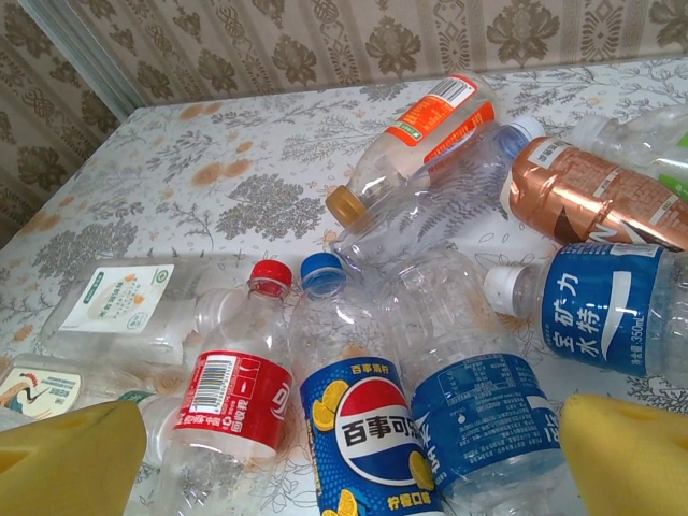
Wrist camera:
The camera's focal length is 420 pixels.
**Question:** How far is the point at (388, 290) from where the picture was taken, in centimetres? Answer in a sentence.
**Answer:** From where the picture was taken, the point at (388, 290) is about 26.5 centimetres away.

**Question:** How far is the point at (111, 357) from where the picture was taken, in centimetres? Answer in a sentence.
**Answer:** From where the picture was taken, the point at (111, 357) is about 30.1 centimetres away.

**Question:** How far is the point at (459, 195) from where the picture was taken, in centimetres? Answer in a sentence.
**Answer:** From where the picture was taken, the point at (459, 195) is about 33.3 centimetres away.

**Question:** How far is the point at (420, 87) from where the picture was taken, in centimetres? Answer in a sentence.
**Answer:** From where the picture was taken, the point at (420, 87) is about 46.0 centimetres away.

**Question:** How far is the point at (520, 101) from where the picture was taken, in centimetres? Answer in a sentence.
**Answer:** From where the picture was taken, the point at (520, 101) is about 39.3 centimetres away.

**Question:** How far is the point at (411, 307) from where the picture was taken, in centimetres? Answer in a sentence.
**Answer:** From where the picture was taken, the point at (411, 307) is about 24.1 centimetres away.

